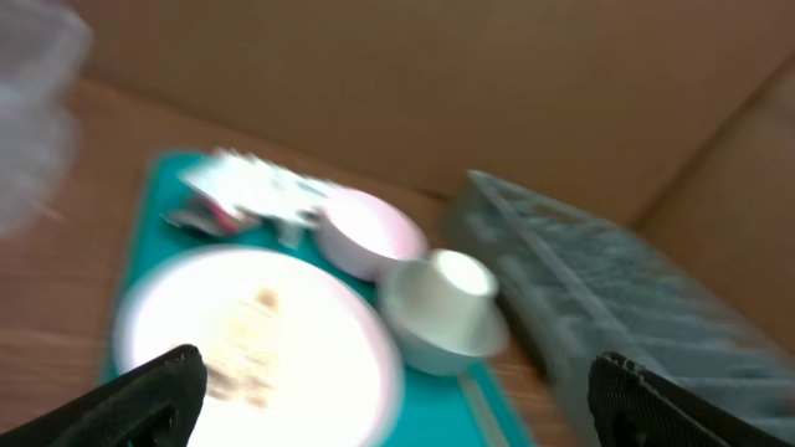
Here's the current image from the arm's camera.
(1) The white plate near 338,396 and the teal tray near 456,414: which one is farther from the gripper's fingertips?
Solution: teal tray
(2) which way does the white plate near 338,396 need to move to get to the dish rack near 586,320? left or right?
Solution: right
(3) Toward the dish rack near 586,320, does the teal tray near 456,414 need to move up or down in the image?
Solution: up
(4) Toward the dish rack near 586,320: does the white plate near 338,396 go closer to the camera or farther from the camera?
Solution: farther
